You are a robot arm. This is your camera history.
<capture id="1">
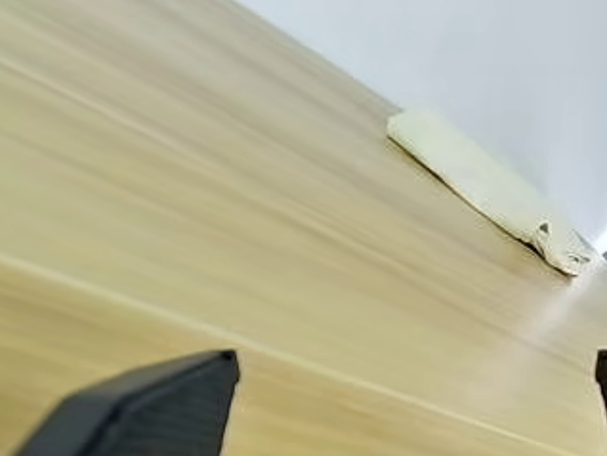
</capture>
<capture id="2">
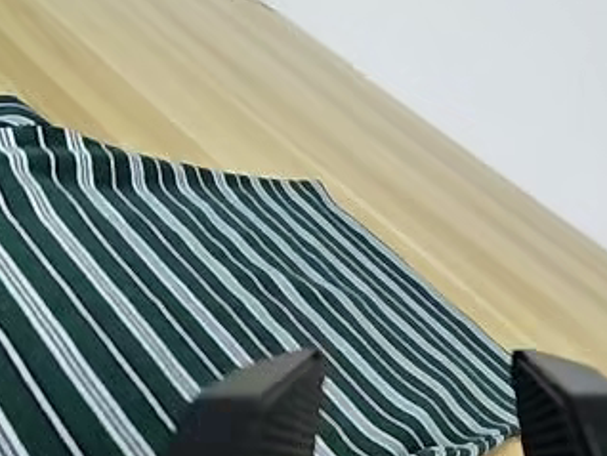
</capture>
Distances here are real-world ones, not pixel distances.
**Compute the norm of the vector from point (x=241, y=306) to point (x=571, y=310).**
roughly 35 cm

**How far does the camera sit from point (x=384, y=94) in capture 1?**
roughly 73 cm

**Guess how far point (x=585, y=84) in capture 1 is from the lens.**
roughly 75 cm

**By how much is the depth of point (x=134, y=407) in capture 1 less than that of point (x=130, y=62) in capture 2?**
44 cm

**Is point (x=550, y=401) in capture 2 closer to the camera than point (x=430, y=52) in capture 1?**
yep

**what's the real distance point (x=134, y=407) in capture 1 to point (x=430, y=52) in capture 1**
roughly 70 cm

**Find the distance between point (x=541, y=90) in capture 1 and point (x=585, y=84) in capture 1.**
roughly 6 cm

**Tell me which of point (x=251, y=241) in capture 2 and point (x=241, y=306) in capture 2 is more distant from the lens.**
point (x=251, y=241) in capture 2

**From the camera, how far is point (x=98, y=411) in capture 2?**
roughly 21 cm

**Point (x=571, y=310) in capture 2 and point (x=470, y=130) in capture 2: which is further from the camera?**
point (x=470, y=130) in capture 2

